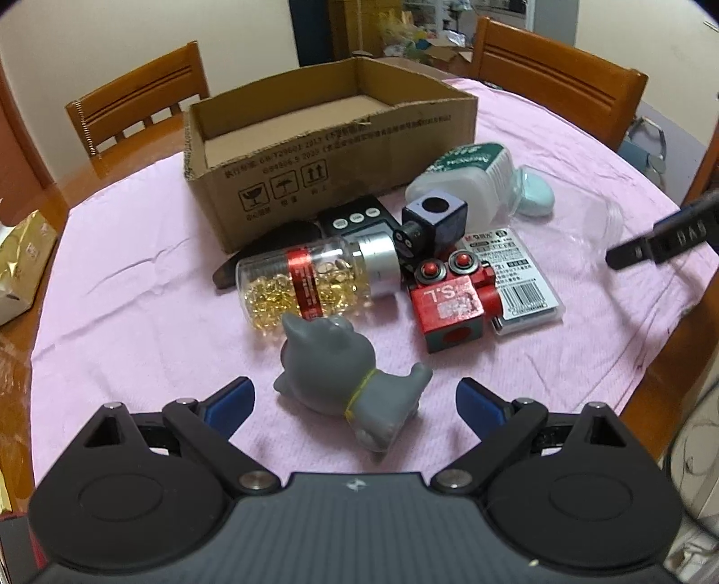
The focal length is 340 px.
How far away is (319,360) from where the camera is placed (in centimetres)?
13.9

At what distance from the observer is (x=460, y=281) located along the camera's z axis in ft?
0.592

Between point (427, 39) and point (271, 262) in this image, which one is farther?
point (427, 39)

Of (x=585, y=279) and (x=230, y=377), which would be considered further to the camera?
(x=585, y=279)

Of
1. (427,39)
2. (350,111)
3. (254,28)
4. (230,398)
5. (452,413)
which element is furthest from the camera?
(427,39)

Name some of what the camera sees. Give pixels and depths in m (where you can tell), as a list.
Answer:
- black timer [360, 219]: 0.251 m
- barcode pack [517, 273]: 0.208 m
- grey cat figurine [346, 382]: 0.139 m
- gold box [23, 264]
- dark blue cube [434, 217]: 0.188 m
- red block toy [454, 305]: 0.173 m

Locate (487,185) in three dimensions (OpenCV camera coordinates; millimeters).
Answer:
(89, -79, 204)

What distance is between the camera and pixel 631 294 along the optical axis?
0.200 meters

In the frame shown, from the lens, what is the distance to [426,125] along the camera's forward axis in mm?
243

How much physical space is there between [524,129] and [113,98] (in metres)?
0.916

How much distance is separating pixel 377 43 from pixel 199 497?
4.127 meters

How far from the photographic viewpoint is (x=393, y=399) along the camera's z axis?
13.4 centimetres

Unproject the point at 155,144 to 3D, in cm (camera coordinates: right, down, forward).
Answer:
(-33.2, -26.2, 43.7)

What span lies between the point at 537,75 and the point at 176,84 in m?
0.838

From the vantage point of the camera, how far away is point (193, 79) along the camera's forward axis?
2.135 ft

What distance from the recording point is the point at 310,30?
279.9 cm

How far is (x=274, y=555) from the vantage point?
0.130 feet

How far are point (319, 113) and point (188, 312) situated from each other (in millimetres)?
316
